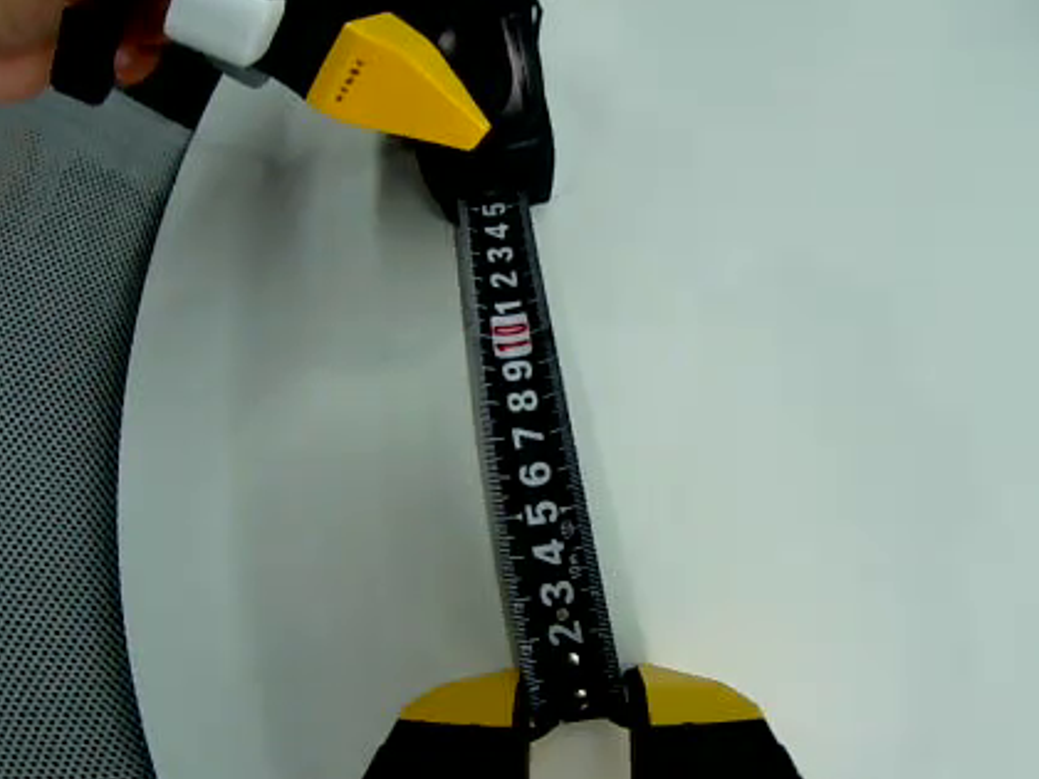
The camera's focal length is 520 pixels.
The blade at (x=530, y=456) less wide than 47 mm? yes
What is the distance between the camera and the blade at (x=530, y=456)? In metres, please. 0.126 m
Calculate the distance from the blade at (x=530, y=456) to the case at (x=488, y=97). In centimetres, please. 10.2 cm
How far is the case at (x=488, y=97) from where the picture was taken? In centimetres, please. 12.6 cm
